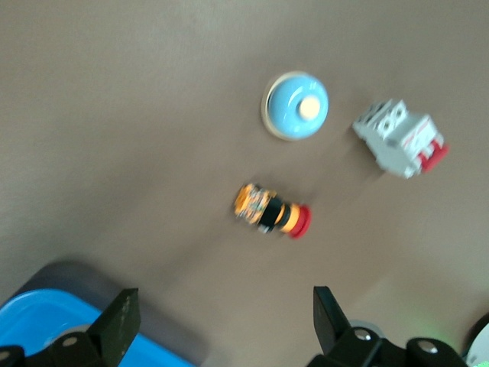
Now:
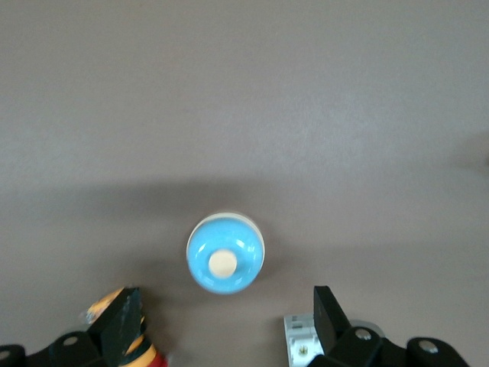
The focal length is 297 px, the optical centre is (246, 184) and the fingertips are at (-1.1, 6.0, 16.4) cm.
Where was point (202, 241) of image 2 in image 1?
[285, 103]
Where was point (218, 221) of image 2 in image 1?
[282, 84]
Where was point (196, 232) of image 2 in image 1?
[271, 102]
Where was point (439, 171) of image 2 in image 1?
out of view
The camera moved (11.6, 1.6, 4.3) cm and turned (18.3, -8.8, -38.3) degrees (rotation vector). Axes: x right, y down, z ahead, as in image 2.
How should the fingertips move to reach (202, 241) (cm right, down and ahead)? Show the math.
In image 1: (285, 103)
Lens distortion: small
Corrected for the turn = (285, 103) rotated by (-18.3, 8.8, 38.3) degrees = (341, 249)
Shift in x = 341 - 202 = 139 px
Pixels from centre = 341 - 246 = 95 px
Depth = (focal length × move right - pixels from centre × move ahead) / shift = (297 × 11.6 - 95 × 4.3) / 139 = (3445.2 - 408.5) / 139 = 3036.7 / 139 = 21.8 cm
Right of the camera = (x - centre x) × depth / focal length = (202 - 246) × 21.8 / 297 = -3.2 cm
Down from the camera = (y - centre y) × depth / focal length = (241 - 184) × 21.8 / 297 = 4.2 cm
Offset = (right, down, depth) - fingertips = (-3.2, 4.2, 21.8) - (-1.1, 6.0, 16.4) = (-2.1, -1.8, 5.4) cm
Would closing now pinch that exact spot? no
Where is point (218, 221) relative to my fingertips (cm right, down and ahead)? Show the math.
In image 1: (282, 84)
Lens distortion: small
Corrected for the turn = (282, 84) rotated by (-18.3, 8.8, 38.3) degrees = (349, 232)
Shift in x = 349 - 218 = 131 px
Pixels from centre = 349 - 246 = 103 px
Depth = (focal length × move right - pixels from centre × move ahead) / shift = (297 × 11.6 - 103 × 4.3) / 131 = (3445.2 - 442.9) / 131 = 3002.3 / 131 = 22.9 cm
Right of the camera = (x - centre x) × depth / focal length = (218 - 246) × 22.9 / 297 = -2.2 cm
Down from the camera = (y - centre y) × depth / focal length = (221 - 184) × 22.9 / 297 = 2.9 cm
Offset = (right, down, depth) - fingertips = (-2.2, 2.9, 22.9) - (-1.1, 6.0, 16.4) = (-1.1, -3.1, 6.5) cm
Would closing now pinch that exact spot? no
